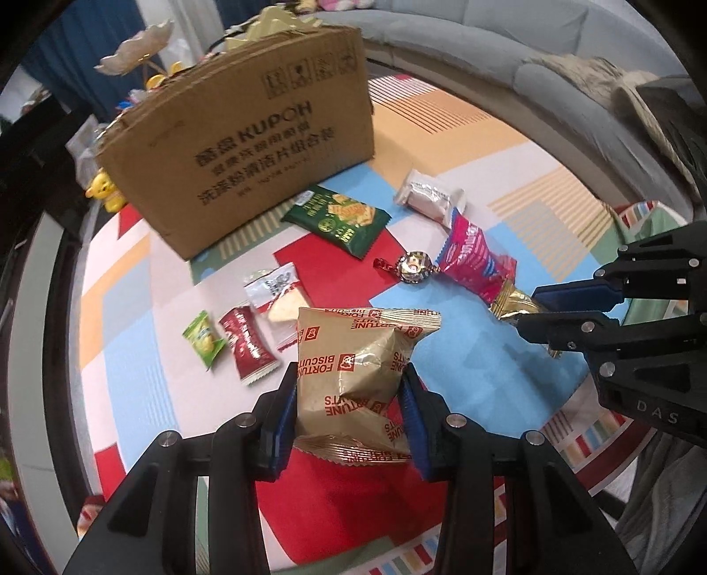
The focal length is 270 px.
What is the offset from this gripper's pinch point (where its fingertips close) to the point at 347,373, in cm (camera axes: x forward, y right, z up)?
(-4.1, -0.1, 1.0)

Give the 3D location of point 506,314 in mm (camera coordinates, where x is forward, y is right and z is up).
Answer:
(133, 86, -8)

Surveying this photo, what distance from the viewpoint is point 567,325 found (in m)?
0.097

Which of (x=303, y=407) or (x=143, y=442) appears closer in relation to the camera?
(x=303, y=407)

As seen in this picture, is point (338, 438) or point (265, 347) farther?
point (265, 347)

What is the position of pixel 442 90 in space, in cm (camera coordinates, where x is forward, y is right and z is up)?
(35.1, 16.0, 36.7)

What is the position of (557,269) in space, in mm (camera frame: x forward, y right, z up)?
(195, 189, 28)

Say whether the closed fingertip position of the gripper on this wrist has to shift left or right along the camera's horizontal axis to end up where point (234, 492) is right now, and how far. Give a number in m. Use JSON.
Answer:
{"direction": "left", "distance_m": 0.026}

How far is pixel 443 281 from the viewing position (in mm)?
205

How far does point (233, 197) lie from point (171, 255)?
0.378 feet

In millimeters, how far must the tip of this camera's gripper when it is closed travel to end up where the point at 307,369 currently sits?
37

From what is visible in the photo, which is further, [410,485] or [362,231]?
[362,231]

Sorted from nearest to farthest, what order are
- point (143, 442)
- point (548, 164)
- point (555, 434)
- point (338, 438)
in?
1. point (338, 438)
2. point (555, 434)
3. point (143, 442)
4. point (548, 164)

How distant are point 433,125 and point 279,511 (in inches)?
17.47

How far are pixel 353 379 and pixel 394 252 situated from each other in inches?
6.00

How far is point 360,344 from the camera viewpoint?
0.317ft

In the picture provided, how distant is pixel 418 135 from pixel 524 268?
0.689 feet

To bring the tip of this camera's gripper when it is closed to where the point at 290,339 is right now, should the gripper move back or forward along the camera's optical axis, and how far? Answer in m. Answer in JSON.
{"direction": "forward", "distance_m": 0.069}

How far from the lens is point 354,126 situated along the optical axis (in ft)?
0.728

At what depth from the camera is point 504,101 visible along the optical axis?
2.117ft

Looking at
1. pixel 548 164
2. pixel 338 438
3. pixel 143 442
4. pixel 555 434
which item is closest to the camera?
pixel 338 438

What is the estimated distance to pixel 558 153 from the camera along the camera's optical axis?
0.601m

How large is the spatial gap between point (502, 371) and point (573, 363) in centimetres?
7.1

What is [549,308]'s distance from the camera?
0.130m

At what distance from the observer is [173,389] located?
7.63 inches

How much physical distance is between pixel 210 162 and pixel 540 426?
0.323 m

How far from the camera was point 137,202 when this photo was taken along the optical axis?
0.158 m
